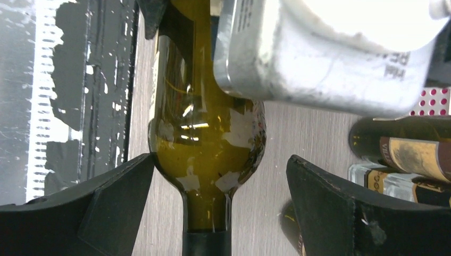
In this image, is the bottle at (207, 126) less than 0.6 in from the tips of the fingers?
No
